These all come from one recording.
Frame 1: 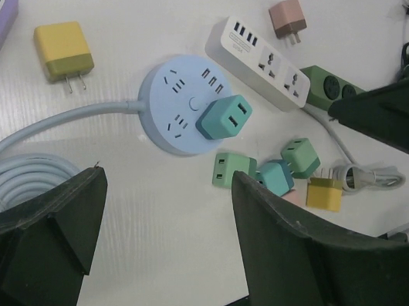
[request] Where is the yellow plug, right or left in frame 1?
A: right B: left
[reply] A
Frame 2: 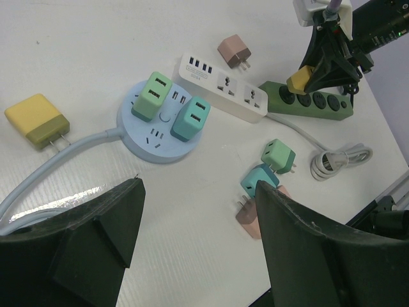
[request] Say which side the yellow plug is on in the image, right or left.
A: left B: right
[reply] A
